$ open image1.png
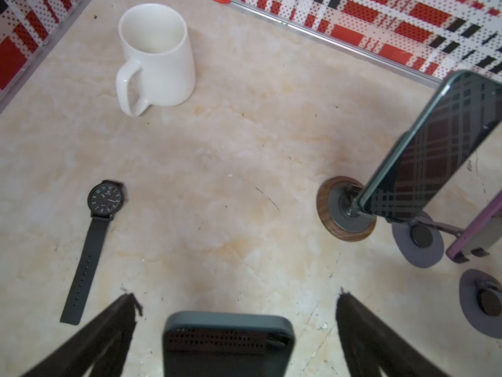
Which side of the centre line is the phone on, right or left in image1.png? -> right
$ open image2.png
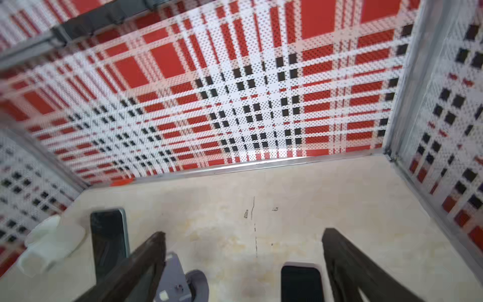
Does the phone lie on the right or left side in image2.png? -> left
